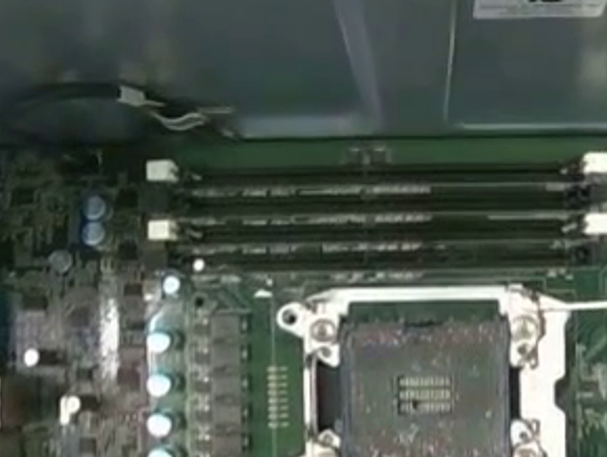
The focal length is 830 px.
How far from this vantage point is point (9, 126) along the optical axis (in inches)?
11.35

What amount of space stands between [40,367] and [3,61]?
4.69 inches

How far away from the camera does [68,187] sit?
316mm

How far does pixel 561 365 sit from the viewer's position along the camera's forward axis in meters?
0.271

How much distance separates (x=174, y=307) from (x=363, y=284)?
6.7 centimetres

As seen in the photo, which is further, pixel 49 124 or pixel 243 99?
pixel 49 124

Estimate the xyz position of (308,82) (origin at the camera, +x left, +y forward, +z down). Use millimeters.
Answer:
(-2, 248, -41)

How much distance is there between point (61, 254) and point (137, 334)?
39 millimetres

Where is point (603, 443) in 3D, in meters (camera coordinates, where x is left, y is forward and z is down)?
(-0.105, 0.275, 0.075)

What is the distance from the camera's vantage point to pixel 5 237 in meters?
0.315

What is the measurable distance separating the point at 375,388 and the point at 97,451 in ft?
0.333

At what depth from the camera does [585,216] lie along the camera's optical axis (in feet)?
0.897

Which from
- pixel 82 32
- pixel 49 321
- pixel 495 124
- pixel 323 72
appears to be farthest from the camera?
pixel 49 321

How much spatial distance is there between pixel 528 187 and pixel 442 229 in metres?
0.034

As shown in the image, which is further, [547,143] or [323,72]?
[547,143]

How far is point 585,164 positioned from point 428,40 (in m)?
0.093

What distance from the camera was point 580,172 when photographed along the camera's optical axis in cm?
27.7

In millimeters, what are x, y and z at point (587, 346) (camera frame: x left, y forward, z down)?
(-100, 281, 41)

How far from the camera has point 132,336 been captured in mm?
304

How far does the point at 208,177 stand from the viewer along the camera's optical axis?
0.303m

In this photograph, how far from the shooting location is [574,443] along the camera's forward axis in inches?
10.82

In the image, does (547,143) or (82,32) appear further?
(547,143)

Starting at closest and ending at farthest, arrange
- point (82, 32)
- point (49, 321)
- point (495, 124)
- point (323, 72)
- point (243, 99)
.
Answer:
point (82, 32)
point (323, 72)
point (243, 99)
point (495, 124)
point (49, 321)
